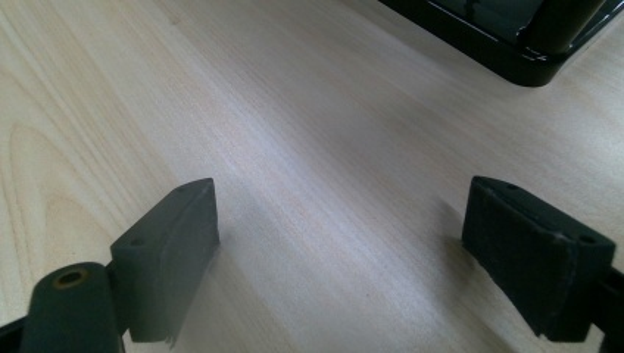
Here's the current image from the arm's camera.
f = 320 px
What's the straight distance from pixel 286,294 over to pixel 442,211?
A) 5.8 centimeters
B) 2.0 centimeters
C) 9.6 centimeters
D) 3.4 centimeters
A) 5.8 centimeters
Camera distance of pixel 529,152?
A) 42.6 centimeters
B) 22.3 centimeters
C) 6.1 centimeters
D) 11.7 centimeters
D) 11.7 centimeters
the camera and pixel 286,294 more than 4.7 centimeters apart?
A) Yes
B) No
A) Yes
